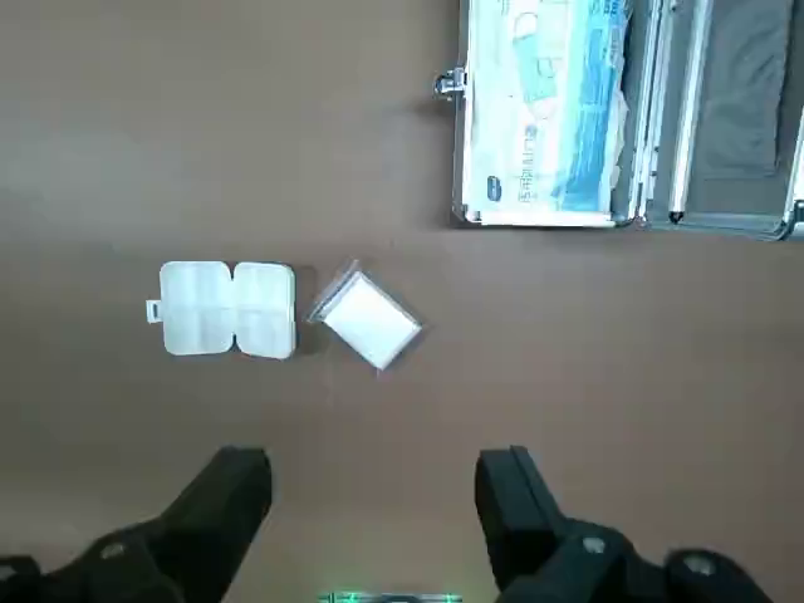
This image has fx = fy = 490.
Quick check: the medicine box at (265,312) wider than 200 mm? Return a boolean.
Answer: false
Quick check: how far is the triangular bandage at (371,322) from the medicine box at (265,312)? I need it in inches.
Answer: The direct distance between the triangular bandage at (371,322) and the medicine box at (265,312) works out to 4.9 in.
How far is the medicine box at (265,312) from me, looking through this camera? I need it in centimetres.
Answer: The medicine box at (265,312) sits 56.5 cm from the camera.
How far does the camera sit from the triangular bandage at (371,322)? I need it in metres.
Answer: The triangular bandage at (371,322) sits 0.560 m from the camera.
